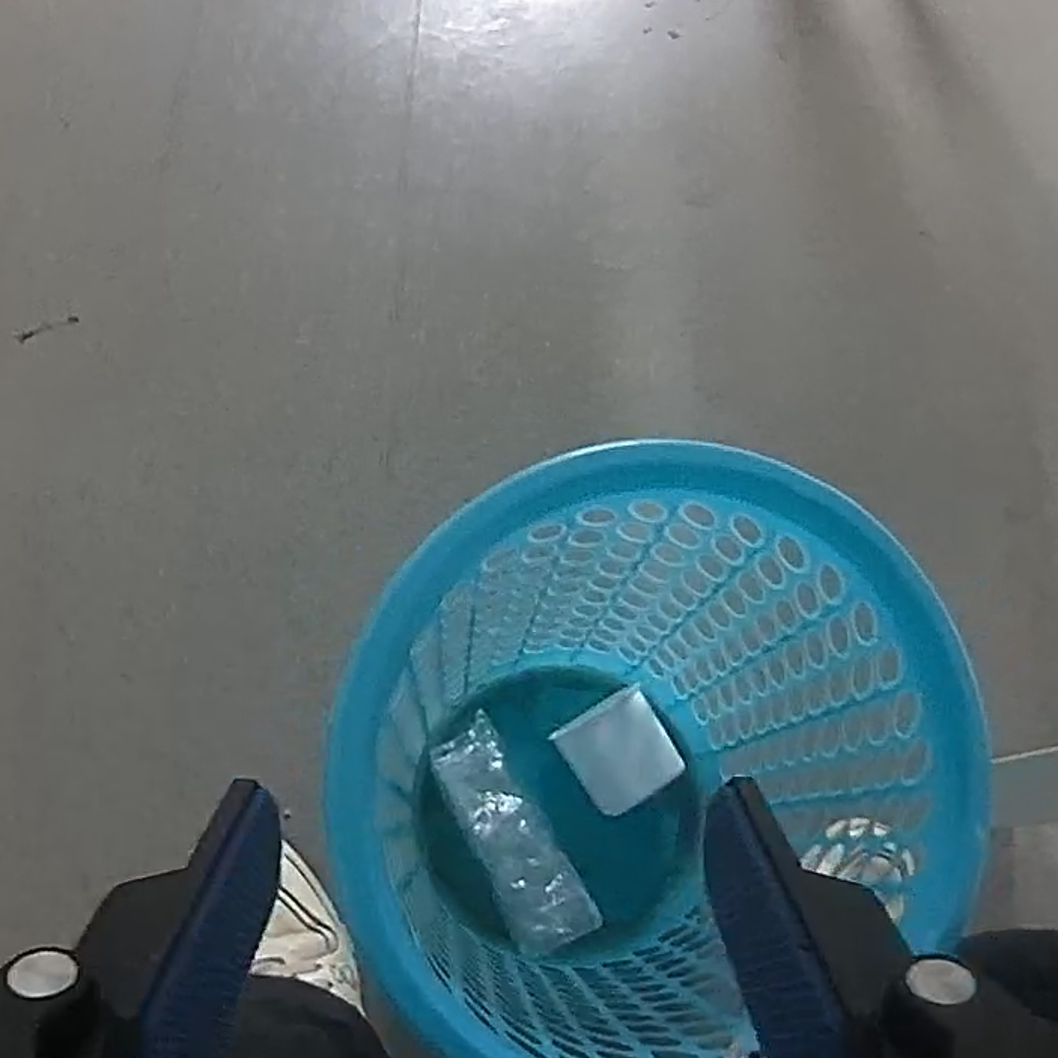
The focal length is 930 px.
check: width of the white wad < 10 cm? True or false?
true

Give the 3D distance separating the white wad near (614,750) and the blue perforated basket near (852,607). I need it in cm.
20.6 cm

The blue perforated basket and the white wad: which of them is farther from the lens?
the white wad

